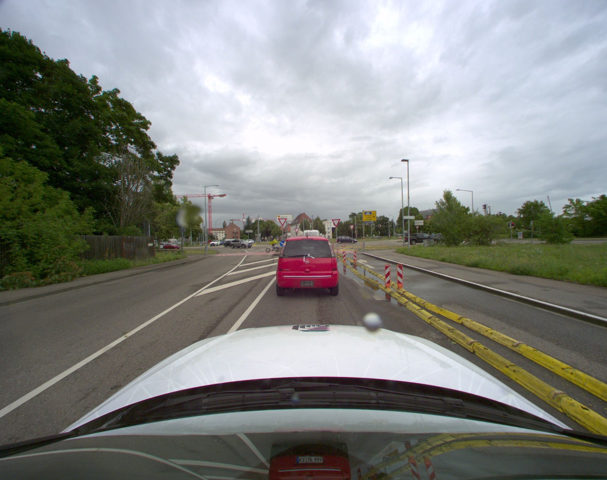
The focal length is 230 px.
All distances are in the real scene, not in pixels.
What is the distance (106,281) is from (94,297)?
3.72 meters

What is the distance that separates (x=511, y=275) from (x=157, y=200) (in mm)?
28698

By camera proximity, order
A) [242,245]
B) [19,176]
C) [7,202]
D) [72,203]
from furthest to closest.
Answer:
1. [242,245]
2. [72,203]
3. [19,176]
4. [7,202]

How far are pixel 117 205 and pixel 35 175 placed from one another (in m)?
4.67

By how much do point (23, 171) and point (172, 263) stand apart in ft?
27.9

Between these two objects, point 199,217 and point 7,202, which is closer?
point 7,202

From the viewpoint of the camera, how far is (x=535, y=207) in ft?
237

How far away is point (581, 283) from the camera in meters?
6.14

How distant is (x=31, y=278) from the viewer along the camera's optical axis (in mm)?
8098

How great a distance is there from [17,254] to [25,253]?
0.36 meters

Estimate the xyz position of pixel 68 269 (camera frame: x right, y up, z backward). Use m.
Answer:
(-10.29, -1.33, -9.78)

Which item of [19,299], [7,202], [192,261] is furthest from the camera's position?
[192,261]

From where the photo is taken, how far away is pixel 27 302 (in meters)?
6.60

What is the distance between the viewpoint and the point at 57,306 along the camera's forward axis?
6066mm

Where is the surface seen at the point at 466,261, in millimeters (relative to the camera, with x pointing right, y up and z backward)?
(7200, -1005, -10289)

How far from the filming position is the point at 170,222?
117ft

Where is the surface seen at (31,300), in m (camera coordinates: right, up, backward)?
(-8.53, -1.87, -7.01)

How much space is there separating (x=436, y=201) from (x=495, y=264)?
17.5 metres

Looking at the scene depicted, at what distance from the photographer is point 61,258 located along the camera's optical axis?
32.7ft

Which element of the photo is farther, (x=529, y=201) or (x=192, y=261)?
(x=529, y=201)

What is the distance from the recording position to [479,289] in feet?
21.8

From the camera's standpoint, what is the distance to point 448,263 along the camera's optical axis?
37.5 feet

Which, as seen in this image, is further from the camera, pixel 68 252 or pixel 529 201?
pixel 529 201
